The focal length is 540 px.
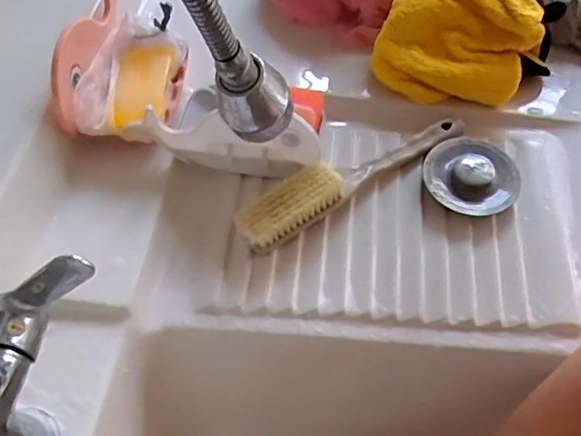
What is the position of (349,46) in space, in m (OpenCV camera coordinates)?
(0.064, -0.179, 0.568)

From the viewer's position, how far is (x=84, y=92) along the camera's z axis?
18.14 inches

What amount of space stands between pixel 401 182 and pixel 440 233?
0.062 m

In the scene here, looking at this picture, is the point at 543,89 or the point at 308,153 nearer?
the point at 308,153

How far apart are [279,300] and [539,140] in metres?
0.294

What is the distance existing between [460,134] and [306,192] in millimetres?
165

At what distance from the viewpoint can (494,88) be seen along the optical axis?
502 mm

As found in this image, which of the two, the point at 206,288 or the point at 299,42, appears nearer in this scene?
the point at 206,288

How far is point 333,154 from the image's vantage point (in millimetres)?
551

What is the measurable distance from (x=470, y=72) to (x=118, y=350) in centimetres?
38.4

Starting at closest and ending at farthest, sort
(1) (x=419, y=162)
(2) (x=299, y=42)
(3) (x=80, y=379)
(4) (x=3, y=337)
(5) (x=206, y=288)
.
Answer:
1. (4) (x=3, y=337)
2. (3) (x=80, y=379)
3. (5) (x=206, y=288)
4. (1) (x=419, y=162)
5. (2) (x=299, y=42)

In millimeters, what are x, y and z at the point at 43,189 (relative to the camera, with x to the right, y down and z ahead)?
(-186, -21, 426)

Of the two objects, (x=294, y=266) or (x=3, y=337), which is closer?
(x=3, y=337)

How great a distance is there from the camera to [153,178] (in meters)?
0.483

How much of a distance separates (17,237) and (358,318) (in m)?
0.257

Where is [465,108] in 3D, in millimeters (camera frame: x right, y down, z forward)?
(172, -107, 519)

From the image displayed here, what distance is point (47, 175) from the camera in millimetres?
432

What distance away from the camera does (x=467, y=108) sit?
52.0 centimetres

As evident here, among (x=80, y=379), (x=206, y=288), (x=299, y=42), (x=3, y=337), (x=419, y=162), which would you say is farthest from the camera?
(x=299, y=42)

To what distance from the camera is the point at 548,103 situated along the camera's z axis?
1.738ft

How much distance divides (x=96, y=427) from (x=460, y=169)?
0.348m

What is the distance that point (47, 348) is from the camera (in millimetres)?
406

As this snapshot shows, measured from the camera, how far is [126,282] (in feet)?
1.402
